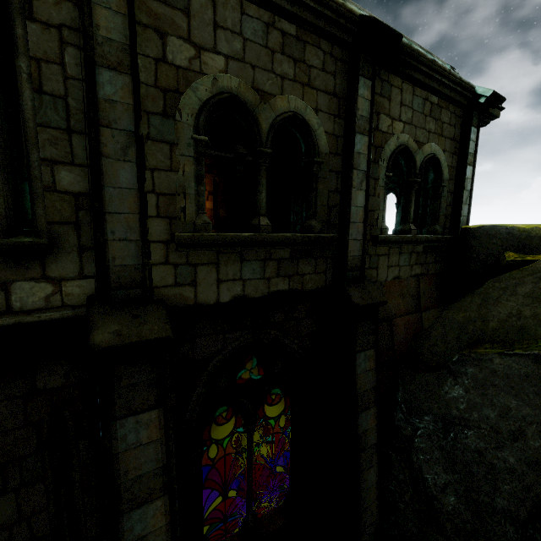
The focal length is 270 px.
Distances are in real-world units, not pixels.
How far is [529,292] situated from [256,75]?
5.58 m

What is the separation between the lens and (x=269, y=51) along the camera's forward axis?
374 cm

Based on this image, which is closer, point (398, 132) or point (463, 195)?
point (398, 132)

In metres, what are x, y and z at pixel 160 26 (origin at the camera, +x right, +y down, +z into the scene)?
(-1.24, -2.74, 3.04)

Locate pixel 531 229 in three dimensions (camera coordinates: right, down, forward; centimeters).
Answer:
(557, -88, 578)

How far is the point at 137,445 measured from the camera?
3.13 metres

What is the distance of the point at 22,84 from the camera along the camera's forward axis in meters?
2.62

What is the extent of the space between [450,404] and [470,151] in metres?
5.82

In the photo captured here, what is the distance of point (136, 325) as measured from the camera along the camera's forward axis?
3066 mm

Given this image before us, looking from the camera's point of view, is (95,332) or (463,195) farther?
(463,195)

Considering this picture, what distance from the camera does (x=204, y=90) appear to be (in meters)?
3.37

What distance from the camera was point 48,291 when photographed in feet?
9.60

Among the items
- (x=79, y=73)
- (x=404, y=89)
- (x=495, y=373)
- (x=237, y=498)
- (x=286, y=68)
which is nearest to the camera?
(x=79, y=73)

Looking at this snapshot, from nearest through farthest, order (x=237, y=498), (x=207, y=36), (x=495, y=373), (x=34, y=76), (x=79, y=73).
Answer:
(x=34, y=76) → (x=79, y=73) → (x=207, y=36) → (x=495, y=373) → (x=237, y=498)

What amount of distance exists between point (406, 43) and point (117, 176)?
5.36 m

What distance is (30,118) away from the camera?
8.77 feet

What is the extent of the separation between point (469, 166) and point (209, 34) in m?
6.58

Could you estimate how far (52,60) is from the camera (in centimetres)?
271

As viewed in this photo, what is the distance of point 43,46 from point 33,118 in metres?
0.71

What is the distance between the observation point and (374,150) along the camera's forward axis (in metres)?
5.09

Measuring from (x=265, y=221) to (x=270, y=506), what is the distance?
5850mm

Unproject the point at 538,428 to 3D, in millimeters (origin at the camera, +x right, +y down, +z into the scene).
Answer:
(3757, 2214, 3799)
